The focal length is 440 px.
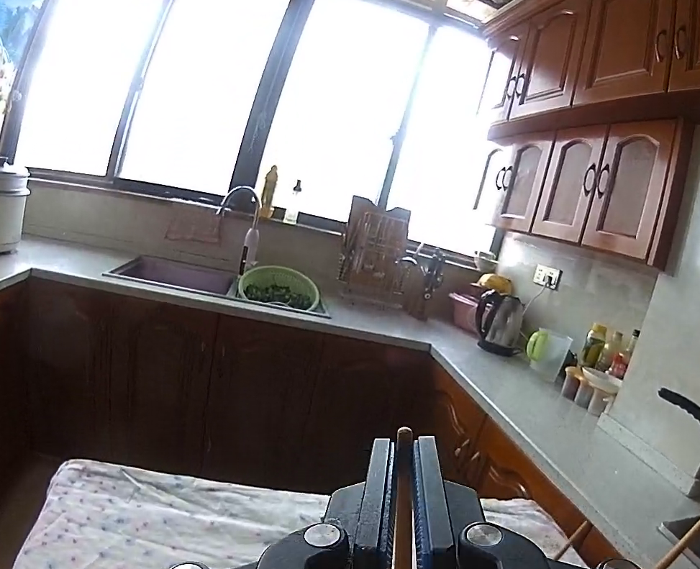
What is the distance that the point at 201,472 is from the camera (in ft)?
4.808

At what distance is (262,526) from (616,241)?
1114 millimetres

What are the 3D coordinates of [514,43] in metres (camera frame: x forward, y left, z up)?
(1.672, -0.688, 1.095)

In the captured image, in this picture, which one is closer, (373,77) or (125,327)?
(125,327)

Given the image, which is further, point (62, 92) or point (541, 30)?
point (62, 92)

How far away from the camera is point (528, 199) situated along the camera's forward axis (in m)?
1.576

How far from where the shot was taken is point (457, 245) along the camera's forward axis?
2234mm

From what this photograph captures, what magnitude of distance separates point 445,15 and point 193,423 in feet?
7.193

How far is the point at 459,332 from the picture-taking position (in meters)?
1.795

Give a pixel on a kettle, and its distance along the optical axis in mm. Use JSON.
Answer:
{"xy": [499, 317], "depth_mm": 1594}

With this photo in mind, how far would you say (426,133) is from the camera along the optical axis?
214.0cm

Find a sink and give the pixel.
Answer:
(176, 275)

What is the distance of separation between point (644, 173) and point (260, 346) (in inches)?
50.04

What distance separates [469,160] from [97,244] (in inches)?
72.34

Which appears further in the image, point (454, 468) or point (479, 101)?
point (479, 101)

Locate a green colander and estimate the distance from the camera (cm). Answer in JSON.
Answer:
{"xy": [278, 290], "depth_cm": 168.5}

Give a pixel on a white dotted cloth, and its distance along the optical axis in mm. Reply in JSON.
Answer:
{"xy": [132, 534], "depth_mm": 431}

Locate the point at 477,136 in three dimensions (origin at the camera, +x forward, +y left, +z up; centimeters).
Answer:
(205.7, -60.9, 74.7)

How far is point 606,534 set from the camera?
1.861 feet

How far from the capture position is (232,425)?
144.6 centimetres

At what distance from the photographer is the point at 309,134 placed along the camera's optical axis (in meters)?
2.048
